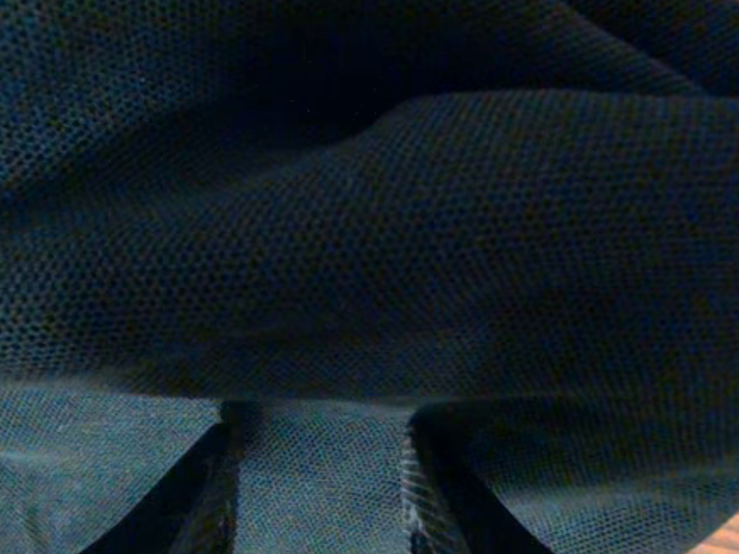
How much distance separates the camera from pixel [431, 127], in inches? I'd estimate 2.7 in.
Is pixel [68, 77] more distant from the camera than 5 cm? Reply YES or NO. YES
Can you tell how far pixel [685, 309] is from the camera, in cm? That's 7.8 cm.
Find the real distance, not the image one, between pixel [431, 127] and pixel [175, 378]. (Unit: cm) 4.8 cm or so.
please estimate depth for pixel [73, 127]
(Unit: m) 0.065 m.
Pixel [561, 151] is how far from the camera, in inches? Approximately 2.7 in.
